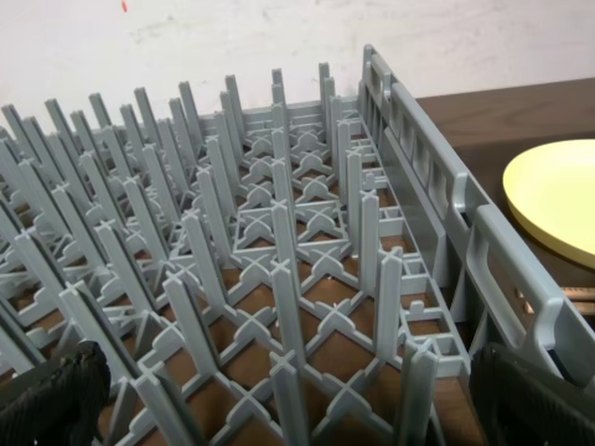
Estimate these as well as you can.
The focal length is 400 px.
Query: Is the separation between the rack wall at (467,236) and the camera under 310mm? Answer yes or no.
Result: yes
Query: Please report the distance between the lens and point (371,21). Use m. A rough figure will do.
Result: 0.52m
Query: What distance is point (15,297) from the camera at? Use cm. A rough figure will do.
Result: 32cm
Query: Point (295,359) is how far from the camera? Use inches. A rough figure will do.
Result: 9in
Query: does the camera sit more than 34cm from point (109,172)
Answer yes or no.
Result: yes
